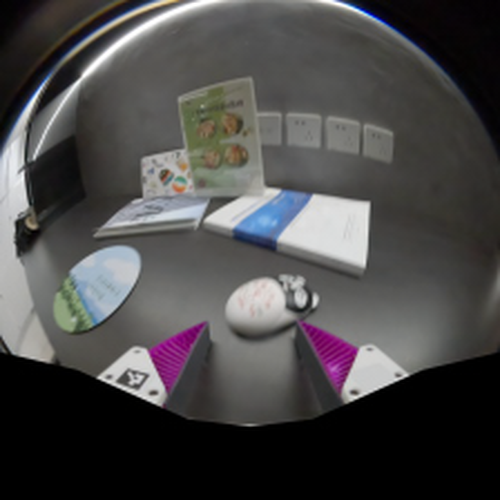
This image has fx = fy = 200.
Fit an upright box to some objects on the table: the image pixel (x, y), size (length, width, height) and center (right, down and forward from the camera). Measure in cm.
- white computer mouse: [260, 306]; [10.4, 5.6, 3.4]; [2.5, 6.2, 21.1] cm

